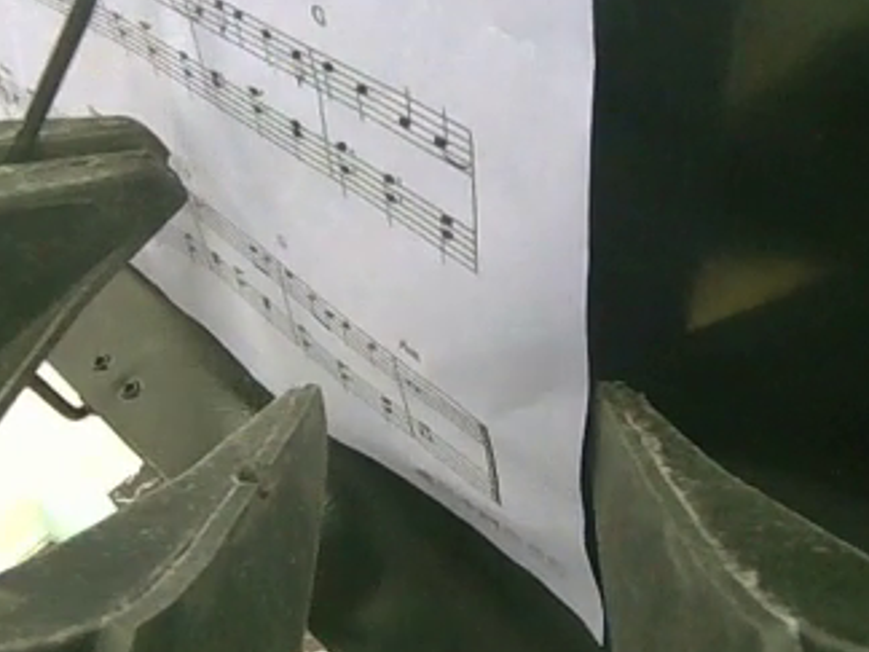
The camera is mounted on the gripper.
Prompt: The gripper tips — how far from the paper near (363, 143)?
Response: Around 40 millimeters, I'd say.

